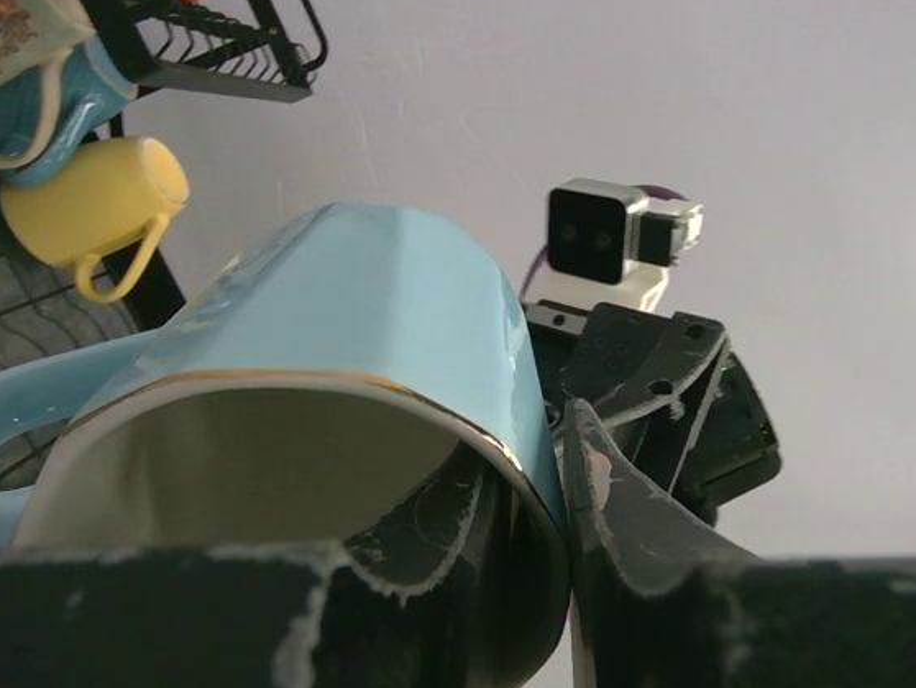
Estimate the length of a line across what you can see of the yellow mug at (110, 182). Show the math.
Physical size ≈ 11.8 cm
Endpoints: (46, 263), (147, 138)
Apparent size = √((147 − 46)² + (263 − 138)²) = 161 px
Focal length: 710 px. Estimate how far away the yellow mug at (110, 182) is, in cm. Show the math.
Distance from the camera = focal length × physical size / apparent size = 710 × 11.8 / 161 = 52.0 cm
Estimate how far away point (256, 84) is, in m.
0.445
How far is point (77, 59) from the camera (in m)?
0.475
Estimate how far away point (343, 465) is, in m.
0.151
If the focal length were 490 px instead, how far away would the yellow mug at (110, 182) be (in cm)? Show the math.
Distance from the camera = focal length × physical size / apparent size = 490 × 11.8 / 161 = 35.9 cm
